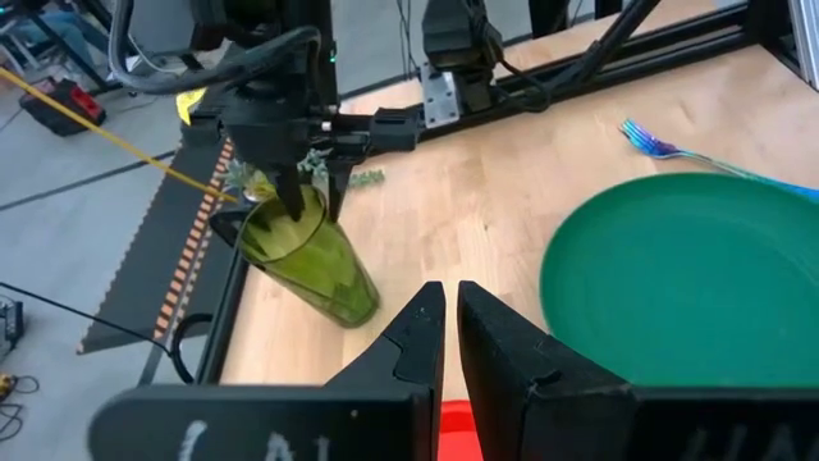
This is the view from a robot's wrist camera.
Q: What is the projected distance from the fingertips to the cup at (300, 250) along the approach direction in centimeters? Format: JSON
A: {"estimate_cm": 22.6}
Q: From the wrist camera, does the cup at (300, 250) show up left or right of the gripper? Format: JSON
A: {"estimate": "left"}
